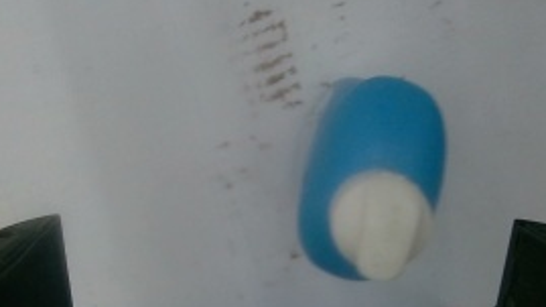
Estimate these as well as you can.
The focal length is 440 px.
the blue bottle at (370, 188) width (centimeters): 4.9
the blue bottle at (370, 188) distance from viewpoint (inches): 5.7
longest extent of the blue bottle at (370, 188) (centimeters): 8.0
